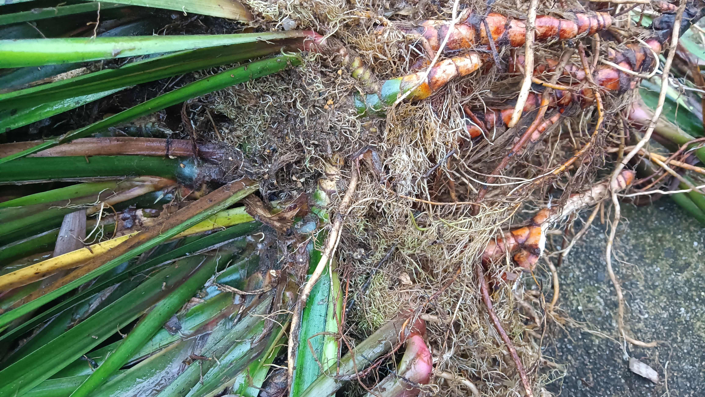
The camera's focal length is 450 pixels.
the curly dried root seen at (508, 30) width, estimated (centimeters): 3
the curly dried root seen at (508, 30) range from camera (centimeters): 43
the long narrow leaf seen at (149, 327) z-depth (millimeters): 410
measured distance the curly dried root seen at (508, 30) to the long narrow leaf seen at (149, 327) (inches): 17
